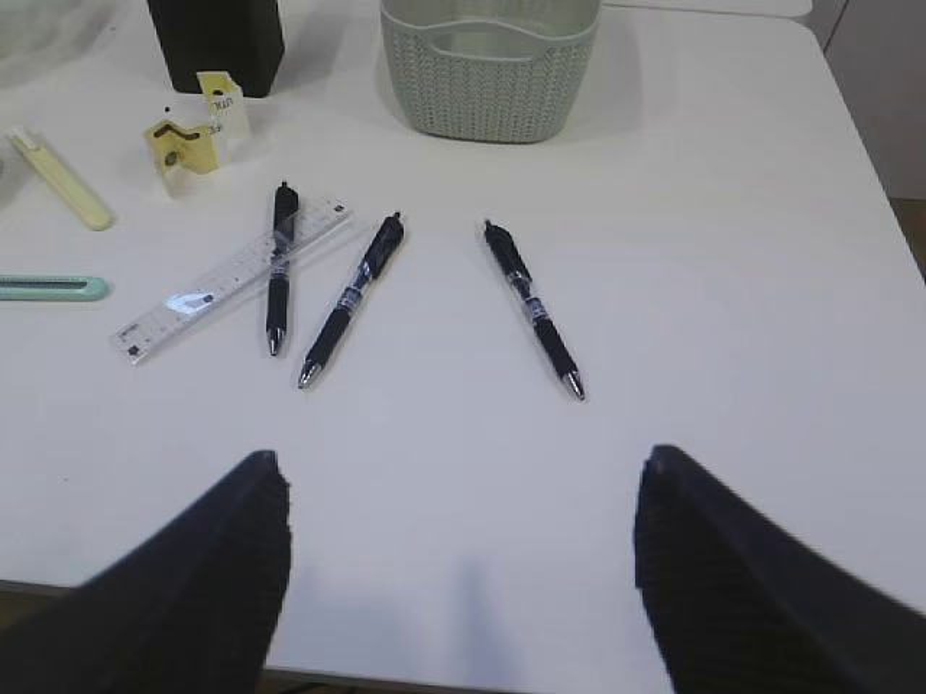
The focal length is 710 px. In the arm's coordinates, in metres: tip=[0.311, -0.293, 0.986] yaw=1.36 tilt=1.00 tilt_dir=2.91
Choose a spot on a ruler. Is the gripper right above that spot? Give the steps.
Ruler: at (233, 279)
Where the gripper would land: (432, 659)
Offset right in the picture ≈ -0.122 m
Offset up in the picture ≈ 0.213 m
Picture right, in the arm's axes = (cos(yaw), sin(yaw)) = (cos(1.36), sin(1.36)) = (0.209, 0.978)
Picture up, in the arm's axes = (-sin(yaw), cos(yaw)) = (-0.978, 0.209)
Move = offset right × picture right + offset up × picture up = -0.122 × (0.209, 0.978) + 0.213 × (-0.978, 0.209) = (-0.234, -0.075) m
Goal = tip + move = (0.311, -0.293) + (-0.234, -0.075) = (0.077, -0.368) m
Length of the move = √((-0.234)² + (-0.075)²) = 0.246 m
Lined up (within 0.02 m)? 0.246 ≥ 0.02, so no
